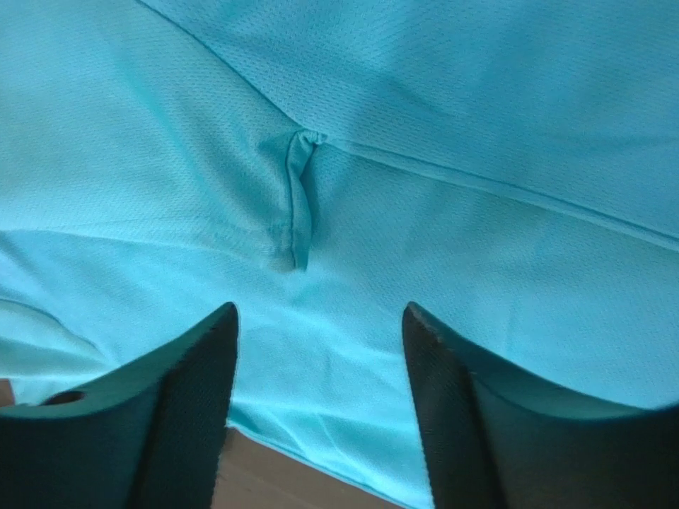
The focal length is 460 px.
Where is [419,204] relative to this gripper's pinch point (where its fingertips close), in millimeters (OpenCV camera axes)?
(33, -34, 12)

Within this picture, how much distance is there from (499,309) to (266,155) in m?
0.10

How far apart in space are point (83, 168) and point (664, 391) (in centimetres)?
25.0

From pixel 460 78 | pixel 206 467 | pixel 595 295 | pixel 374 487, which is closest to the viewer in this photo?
pixel 206 467

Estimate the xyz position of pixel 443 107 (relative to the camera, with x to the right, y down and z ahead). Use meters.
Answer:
(0.032, -0.045, 0.141)

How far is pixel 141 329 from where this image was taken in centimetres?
23.9

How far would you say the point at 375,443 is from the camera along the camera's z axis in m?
0.24

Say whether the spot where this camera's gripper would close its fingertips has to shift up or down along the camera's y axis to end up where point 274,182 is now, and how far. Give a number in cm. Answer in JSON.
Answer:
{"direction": "up", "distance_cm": 4.3}

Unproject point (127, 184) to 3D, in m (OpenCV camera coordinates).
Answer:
(-0.088, -0.029, 0.185)

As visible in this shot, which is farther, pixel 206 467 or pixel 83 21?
pixel 83 21

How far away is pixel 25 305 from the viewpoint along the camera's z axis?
0.833 ft

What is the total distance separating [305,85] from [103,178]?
0.325 feet

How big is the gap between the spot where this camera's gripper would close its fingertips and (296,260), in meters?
0.04

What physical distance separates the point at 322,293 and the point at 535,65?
113 mm

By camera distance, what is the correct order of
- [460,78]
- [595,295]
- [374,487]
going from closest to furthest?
[460,78] → [595,295] → [374,487]

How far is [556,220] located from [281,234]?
0.10 meters

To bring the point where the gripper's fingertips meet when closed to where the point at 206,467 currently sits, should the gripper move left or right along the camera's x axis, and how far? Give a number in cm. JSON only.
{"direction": "left", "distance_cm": 2.6}

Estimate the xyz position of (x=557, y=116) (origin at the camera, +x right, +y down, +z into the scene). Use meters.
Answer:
(0.064, -0.040, 0.135)

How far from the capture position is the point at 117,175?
0.606 ft

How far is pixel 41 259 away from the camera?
230 millimetres

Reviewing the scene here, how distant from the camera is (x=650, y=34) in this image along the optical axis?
0.12 meters

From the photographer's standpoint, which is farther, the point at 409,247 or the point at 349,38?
the point at 409,247

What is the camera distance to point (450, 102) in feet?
0.46

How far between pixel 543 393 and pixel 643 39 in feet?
0.33

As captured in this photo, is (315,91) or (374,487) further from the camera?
(374,487)

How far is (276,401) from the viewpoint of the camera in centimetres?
23.8

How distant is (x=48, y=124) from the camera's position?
0.595 feet
